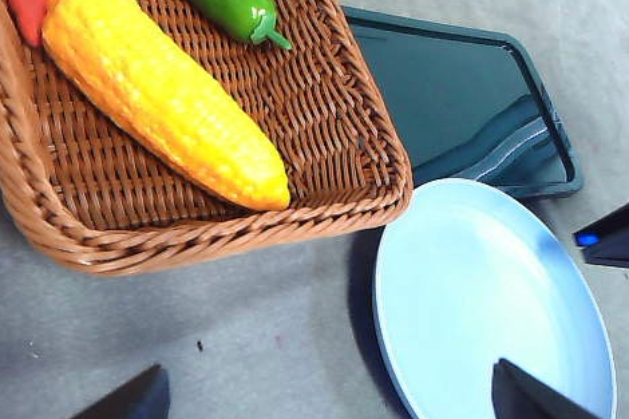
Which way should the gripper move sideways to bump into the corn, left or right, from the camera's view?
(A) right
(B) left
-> (B)
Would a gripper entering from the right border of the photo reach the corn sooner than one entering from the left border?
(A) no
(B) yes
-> (A)
